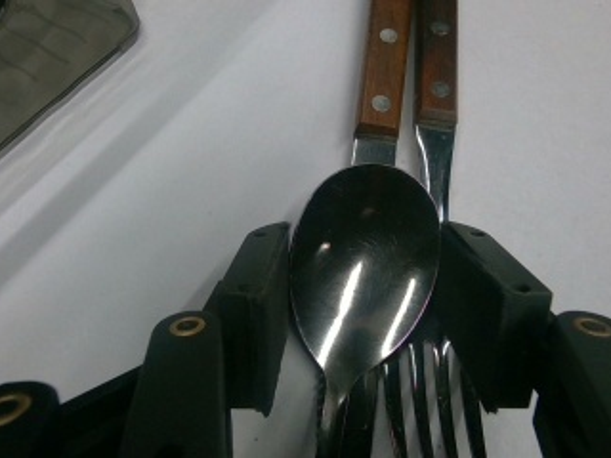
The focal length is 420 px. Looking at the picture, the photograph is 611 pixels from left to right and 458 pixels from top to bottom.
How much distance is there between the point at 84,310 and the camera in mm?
110

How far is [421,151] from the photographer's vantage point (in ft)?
0.411

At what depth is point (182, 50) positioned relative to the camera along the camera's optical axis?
0.474 feet

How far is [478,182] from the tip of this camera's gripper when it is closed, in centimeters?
4.6

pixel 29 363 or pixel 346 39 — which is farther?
pixel 346 39

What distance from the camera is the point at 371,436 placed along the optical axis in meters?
0.090

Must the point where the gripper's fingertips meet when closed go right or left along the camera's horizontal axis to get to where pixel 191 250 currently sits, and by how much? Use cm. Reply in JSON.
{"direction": "left", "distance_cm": 4.7}

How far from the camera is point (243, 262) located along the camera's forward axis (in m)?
0.081

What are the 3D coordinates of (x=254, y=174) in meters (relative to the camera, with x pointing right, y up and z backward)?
(-0.015, 0.016, -0.126)

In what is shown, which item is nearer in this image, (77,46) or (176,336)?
(176,336)

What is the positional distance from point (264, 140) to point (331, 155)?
22mm

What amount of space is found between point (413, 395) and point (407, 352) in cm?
1.7

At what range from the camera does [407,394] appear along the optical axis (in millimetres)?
99

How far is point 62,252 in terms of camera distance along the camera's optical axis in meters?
0.116

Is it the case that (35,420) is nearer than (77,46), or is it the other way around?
(35,420)

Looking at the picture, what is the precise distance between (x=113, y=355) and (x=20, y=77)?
0.083 metres

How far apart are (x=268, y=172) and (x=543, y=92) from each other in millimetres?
101

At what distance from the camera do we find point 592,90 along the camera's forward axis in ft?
0.465

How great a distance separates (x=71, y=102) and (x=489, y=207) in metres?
0.135

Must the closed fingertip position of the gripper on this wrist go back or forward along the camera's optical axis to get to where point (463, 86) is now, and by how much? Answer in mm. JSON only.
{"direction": "forward", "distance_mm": 28}

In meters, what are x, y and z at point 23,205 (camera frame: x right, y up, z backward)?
(-0.080, 0.007, -0.121)

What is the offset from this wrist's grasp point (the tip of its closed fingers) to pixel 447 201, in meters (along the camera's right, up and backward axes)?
(0.027, 0.016, -0.009)

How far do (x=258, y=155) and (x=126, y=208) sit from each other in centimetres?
4.1

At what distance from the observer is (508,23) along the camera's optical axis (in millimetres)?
153

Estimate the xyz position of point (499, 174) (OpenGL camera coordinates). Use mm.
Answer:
(61, 17, -127)

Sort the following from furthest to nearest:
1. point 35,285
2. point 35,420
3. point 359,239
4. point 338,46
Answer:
point 338,46, point 35,285, point 359,239, point 35,420

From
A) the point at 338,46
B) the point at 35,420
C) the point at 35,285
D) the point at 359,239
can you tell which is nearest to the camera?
the point at 35,420
